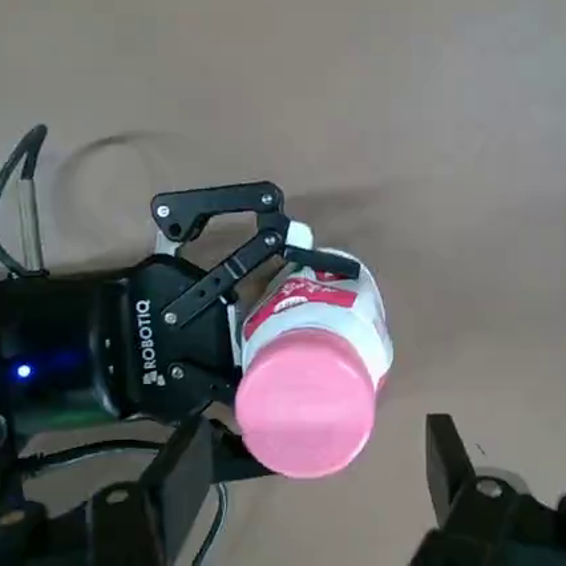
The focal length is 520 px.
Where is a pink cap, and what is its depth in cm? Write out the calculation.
Position in the image: (304, 399)
Edges: (304, 328), (304, 477)
Size in pixels = 477 - 328 = 149 px
True size: about 4.1 cm
Depth = focal length * true size / size in pixels = 520 * 4.1 / 149 = 14.3 cm
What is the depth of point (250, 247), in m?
0.24
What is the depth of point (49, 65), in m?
0.33
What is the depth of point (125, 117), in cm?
33.4
